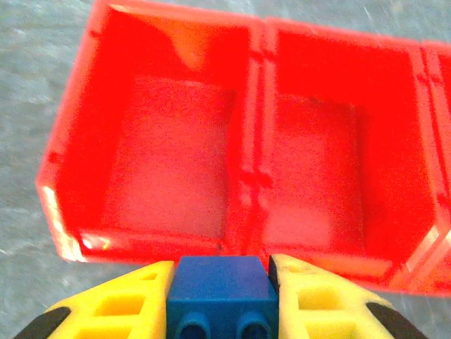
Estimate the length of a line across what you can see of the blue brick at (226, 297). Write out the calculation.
Actual span: about 2.7 cm
Endpoints: (168, 297), (277, 297)
Span in pixels = 277 - 168 = 109 px
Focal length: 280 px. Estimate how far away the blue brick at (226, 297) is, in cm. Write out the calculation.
Distance = focal length * actual span / span in pixels = 280 * 2.7 / 109 = 6.9 cm
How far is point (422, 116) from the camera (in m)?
0.189
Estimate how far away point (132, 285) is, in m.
0.072
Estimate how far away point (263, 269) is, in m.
0.083
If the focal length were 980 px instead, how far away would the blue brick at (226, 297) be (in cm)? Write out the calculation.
Distance = focal length * actual span / span in pixels = 980 * 2.7 / 109 = 24.3 cm
